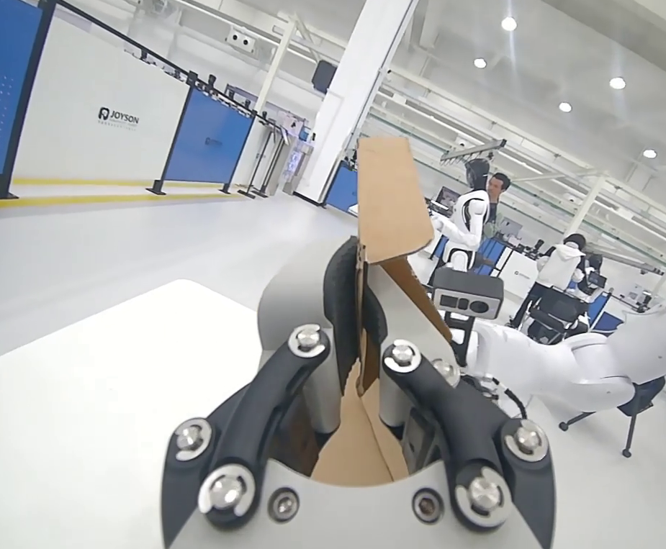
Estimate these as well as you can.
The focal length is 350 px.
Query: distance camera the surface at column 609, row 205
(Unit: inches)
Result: 217.2
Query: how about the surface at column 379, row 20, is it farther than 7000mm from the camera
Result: No.
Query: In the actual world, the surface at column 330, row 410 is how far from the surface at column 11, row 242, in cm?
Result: 229.8
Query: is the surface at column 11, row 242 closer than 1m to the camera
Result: No.
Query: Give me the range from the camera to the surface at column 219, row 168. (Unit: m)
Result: 4.063
